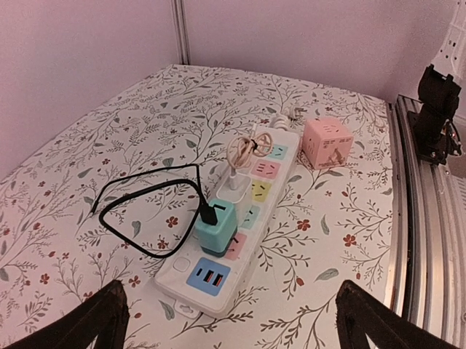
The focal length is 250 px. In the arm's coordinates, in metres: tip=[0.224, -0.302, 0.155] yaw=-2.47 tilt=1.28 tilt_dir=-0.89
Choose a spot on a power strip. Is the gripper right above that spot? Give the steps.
Power strip: at (202, 281)
Spot straight below the gripper: (236, 347)
Gap right in the image ≈ -0.032 m
Gap up in the image ≈ 0.061 m
Image right, in the arm's axes = (cos(yaw), sin(yaw)) = (cos(-2.47), sin(-2.47)) = (-0.783, -0.622)
Image up, in the arm's axes = (-sin(yaw), cos(yaw)) = (0.622, -0.783)
Move = gap right × image right + gap up × image up = -0.032 × (-0.783, -0.622) + 0.061 × (0.622, -0.783) = (0.063, -0.028) m
Goal = tip + move = (0.224, -0.302) + (0.063, -0.028) = (0.287, -0.330) m
Length of the move = √(0.063² + (-0.028)²) = 0.069 m
Lined up (within 0.02 m)? 0.069 ≥ 0.02, so no
